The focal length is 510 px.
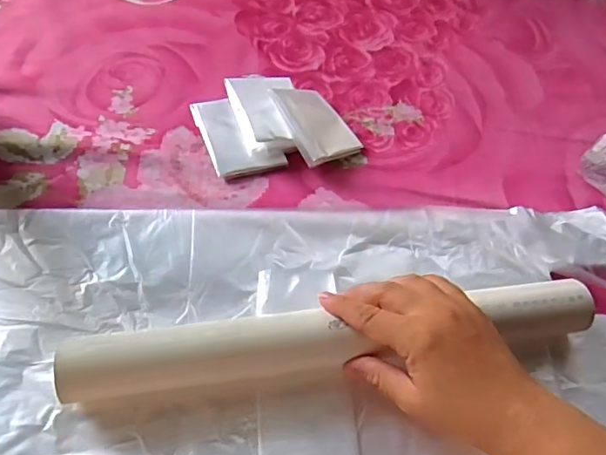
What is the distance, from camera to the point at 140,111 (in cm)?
47.6

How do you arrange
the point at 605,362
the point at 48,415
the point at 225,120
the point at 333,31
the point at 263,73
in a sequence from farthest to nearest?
the point at 333,31 → the point at 263,73 → the point at 225,120 → the point at 605,362 → the point at 48,415

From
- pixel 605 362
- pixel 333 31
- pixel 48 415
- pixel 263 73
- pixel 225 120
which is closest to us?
pixel 48 415

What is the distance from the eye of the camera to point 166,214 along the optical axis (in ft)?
1.328

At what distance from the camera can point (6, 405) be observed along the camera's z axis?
1.046 ft

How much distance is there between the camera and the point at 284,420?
1.089 ft

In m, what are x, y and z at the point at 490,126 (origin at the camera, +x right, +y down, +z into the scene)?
(0.189, -0.101, 0.515)

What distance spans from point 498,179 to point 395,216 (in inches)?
4.74

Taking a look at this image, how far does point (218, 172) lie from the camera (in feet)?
1.442

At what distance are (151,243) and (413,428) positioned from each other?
0.750ft

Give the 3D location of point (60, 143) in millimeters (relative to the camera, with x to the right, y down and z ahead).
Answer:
(-210, -73, 440)

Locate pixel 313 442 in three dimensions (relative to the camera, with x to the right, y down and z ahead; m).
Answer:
(0.007, 0.136, 0.325)

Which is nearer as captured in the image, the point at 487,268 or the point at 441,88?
the point at 487,268

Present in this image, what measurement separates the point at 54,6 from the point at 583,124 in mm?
574

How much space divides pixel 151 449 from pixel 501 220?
0.316 m

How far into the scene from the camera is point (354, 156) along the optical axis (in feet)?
1.544

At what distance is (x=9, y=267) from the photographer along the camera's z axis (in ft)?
1.216

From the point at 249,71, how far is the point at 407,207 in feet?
0.708

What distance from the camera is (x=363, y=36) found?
573 mm

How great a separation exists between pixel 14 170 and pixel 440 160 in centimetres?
37.5

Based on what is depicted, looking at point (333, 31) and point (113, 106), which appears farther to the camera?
point (333, 31)

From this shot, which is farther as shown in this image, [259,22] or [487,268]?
[259,22]

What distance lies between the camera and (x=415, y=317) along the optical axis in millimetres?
301
